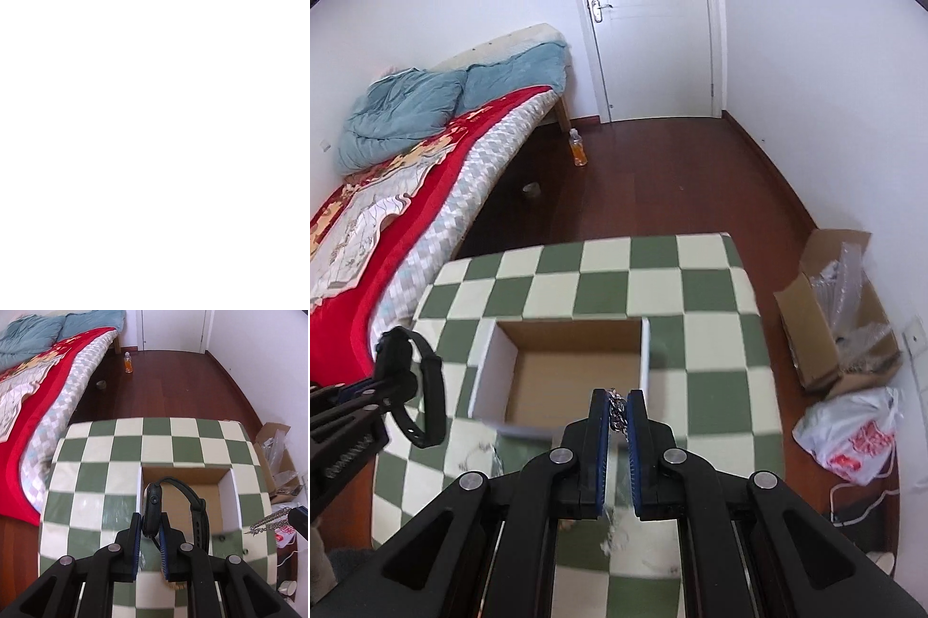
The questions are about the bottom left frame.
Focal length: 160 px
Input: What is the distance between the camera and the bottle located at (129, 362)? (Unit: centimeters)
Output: about 133.0 cm
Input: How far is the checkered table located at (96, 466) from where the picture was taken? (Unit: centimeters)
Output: about 36.4 cm
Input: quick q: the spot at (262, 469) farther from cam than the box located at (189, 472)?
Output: yes
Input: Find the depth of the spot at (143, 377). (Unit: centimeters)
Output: about 136.7 cm
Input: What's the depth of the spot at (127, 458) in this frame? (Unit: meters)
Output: about 0.376 m
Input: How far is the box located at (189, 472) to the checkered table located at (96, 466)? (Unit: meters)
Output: about 0.216 m
